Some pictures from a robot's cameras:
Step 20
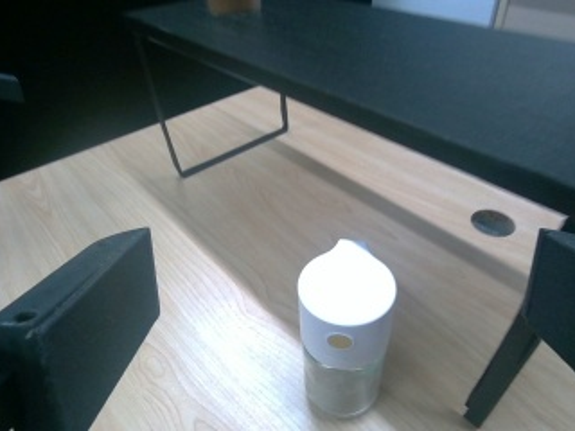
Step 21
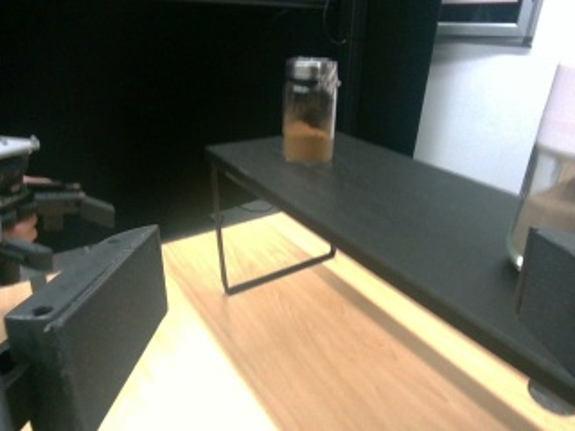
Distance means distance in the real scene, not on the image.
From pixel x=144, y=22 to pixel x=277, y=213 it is 548 millimeters.
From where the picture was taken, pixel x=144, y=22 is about 932 millimeters away.
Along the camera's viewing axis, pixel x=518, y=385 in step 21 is 461 millimeters out.
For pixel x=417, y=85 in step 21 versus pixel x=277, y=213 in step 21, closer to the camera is pixel x=277, y=213 in step 21.
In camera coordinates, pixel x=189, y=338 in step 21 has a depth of 542 millimeters.
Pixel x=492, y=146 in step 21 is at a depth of 1632 millimeters.
